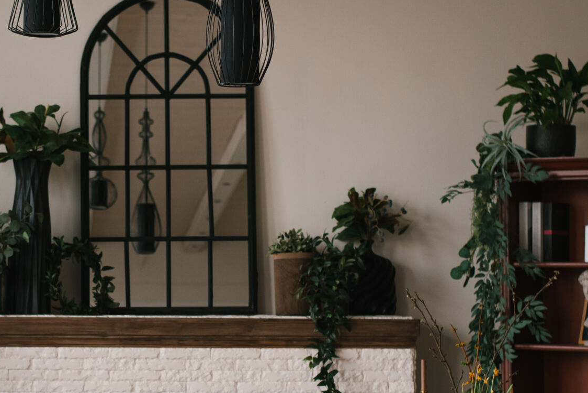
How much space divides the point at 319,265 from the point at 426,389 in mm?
836

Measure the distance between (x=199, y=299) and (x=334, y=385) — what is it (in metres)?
0.75

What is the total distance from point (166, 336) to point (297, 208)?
0.90m

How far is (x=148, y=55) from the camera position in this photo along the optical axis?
15.5 feet

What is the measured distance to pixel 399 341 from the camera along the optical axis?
4.33 meters

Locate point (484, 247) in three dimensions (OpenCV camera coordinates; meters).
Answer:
(0.78, 0.21, 4.42)

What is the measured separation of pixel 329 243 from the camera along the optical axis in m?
4.68

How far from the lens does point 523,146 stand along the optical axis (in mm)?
4492

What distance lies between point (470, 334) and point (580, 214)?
2.28 feet

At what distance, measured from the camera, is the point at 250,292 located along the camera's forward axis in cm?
461

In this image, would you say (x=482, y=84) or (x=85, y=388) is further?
(x=482, y=84)

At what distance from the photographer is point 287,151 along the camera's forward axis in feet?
15.6

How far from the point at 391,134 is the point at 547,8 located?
0.91 meters

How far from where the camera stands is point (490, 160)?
14.7ft

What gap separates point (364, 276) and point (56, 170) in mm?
1429

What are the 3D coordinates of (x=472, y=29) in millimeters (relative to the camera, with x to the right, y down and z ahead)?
(792, -741, 4923)

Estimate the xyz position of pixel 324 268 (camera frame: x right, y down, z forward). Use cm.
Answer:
(12, 29, 431)

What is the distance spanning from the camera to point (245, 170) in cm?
470

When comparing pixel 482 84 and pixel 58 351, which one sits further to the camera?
pixel 482 84

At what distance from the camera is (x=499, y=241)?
4.39m
